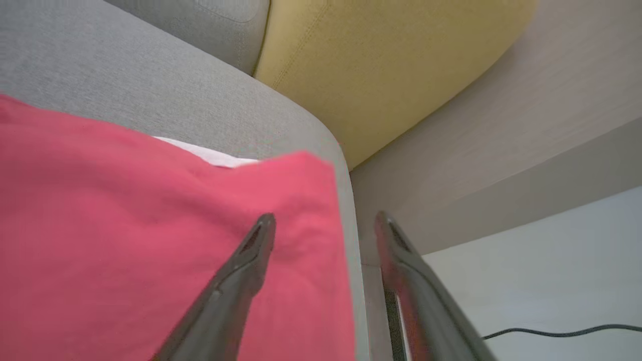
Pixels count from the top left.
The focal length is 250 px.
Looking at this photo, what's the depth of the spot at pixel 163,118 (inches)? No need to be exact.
9 inches
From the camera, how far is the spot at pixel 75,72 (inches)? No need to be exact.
7 inches
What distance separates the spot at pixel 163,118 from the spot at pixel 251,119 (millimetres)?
99 millimetres
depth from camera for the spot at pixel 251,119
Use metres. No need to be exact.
0.30 metres
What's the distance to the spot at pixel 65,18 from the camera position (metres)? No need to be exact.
0.21 metres
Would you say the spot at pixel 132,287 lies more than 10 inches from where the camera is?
No
